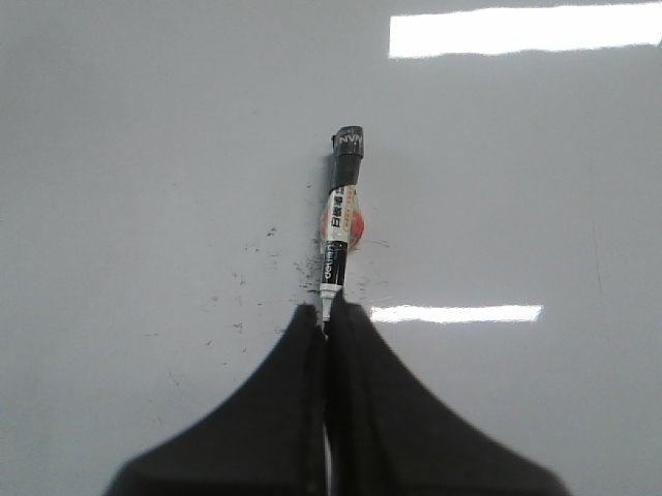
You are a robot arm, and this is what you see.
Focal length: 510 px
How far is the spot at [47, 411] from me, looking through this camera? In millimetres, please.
327 millimeters.
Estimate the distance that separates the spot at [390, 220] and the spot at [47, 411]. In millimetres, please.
255 millimeters.
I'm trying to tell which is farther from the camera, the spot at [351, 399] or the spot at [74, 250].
The spot at [74, 250].
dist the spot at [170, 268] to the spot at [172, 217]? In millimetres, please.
36 millimeters.
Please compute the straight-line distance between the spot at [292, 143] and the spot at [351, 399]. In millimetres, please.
295 millimeters.
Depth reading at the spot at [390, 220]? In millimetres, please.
352 millimeters.
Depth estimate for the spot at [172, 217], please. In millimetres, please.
354 millimeters.
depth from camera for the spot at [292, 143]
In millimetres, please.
366 millimeters.
